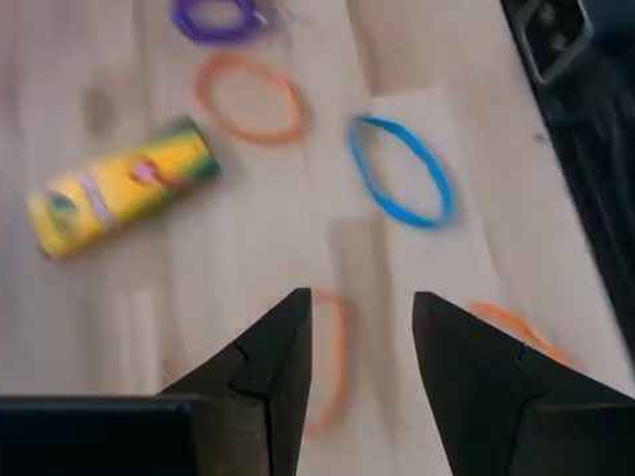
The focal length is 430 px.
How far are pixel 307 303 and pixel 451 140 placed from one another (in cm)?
17.8

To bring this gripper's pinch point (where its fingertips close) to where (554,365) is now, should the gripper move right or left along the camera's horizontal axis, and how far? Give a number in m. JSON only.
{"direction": "right", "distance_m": 0.026}

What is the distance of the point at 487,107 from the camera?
0.246 meters

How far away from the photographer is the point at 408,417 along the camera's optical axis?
20.3 cm

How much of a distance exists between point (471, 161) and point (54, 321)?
23.7 centimetres

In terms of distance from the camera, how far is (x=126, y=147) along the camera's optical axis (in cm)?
24.5

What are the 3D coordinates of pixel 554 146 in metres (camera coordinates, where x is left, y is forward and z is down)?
(-0.134, 0.240, -0.052)

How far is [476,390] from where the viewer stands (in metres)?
0.070

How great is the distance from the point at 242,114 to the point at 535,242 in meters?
0.176

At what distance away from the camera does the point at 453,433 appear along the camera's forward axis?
0.081 metres

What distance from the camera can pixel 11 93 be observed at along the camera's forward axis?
0.841 feet

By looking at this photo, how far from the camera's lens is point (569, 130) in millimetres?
238

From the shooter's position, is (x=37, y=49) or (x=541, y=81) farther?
(x=37, y=49)

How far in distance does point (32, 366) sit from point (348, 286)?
0.536 ft

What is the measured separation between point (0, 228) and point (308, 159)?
0.172 m

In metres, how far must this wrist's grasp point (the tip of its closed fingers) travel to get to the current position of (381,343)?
0.110

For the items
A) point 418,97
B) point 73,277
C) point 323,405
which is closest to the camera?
point 323,405

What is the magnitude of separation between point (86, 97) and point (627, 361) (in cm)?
32.7

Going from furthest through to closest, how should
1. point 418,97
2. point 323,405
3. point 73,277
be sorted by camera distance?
point 418,97
point 73,277
point 323,405

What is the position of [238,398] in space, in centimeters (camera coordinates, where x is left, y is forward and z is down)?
(1.1, 5.8, 2.2)

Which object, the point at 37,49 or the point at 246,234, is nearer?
the point at 246,234

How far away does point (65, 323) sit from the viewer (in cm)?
21.9

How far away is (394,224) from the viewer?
229mm

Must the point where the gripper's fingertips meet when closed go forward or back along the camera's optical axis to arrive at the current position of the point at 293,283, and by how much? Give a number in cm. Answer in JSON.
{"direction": "forward", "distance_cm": 11.2}

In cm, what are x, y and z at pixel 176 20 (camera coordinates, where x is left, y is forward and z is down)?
(8.6, 26.2, -13.3)

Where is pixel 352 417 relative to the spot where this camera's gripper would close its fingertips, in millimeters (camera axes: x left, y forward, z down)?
(-5, 94, 65)
